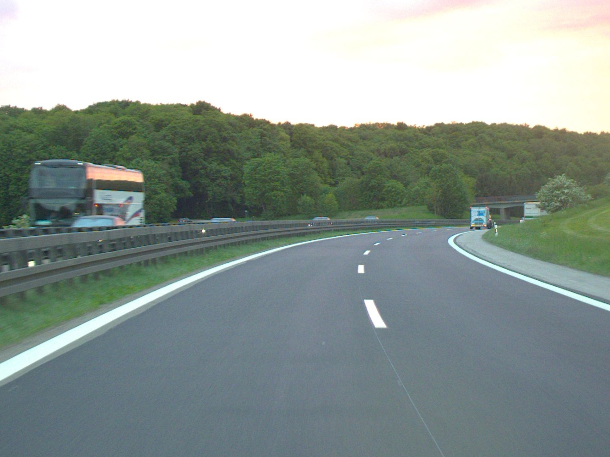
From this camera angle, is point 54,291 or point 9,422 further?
point 54,291

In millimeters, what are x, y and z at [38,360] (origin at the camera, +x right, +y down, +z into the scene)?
(-2684, 1318, 14642)

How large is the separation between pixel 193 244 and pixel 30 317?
2041 centimetres

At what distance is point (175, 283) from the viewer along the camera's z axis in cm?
2945

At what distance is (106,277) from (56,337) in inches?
423

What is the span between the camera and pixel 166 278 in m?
30.2

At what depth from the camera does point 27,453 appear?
9139 millimetres

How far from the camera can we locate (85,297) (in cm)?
2297

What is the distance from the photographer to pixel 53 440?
9483mm

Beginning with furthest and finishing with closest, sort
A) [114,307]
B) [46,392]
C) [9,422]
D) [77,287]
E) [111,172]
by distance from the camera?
[111,172] → [77,287] → [114,307] → [46,392] → [9,422]

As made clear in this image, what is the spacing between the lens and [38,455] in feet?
29.8

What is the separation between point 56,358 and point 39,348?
1121 mm

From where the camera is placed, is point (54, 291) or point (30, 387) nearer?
point (30, 387)

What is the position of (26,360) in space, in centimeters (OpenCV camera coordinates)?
(-279, 132, 1463)

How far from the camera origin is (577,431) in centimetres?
1024

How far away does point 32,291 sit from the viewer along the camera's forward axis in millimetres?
21597

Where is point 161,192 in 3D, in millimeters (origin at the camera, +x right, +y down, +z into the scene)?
(-7623, -1895, 77265)

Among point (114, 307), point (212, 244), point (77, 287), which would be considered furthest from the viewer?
point (212, 244)

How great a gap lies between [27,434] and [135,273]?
20.4 metres

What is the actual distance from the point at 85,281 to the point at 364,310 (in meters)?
5.72

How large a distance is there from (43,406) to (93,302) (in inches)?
426

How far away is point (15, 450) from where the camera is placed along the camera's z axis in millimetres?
9110

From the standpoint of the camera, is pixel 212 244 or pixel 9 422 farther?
pixel 212 244
